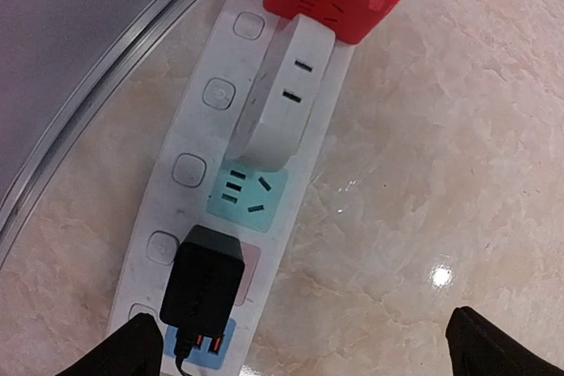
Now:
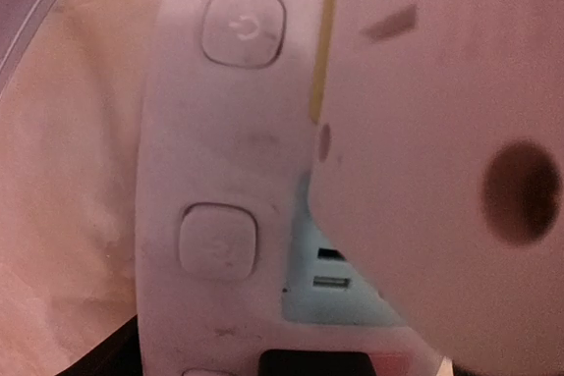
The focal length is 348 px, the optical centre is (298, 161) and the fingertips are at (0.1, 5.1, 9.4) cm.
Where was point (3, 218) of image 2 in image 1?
[85, 190]
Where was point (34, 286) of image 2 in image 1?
[99, 232]
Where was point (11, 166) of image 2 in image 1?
[97, 160]
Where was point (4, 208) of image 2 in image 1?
[87, 184]
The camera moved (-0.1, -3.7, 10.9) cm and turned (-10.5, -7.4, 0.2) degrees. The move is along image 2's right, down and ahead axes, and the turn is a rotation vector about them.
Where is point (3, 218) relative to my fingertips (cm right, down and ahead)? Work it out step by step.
Match in image 1: (85, 190)
Lens distortion: too large to triangulate
Depth by eye ~ 9.0 cm
Right of the camera ~ -10.4 cm
Down from the camera ~ 2.0 cm
From the fingertips = (right, down, depth) - fingertips = (-10.4, 2.0, 9.0) - (0.1, 5.1, 9.4) = (-10.5, -3.1, -0.4) cm
Would the fingertips close on that exact spot? no
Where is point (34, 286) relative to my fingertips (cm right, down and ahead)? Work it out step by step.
Match in image 1: (99, 232)
Lens distortion: too large to triangulate
Depth by eye ~ 9.4 cm
Right of the camera ~ -9.5 cm
Down from the camera ~ 4.5 cm
From the fingertips = (right, down, depth) - fingertips = (-9.5, 4.5, 9.4) - (0.1, 5.1, 9.4) = (-9.6, -0.6, 0.0) cm
Would the fingertips close on that exact spot? no
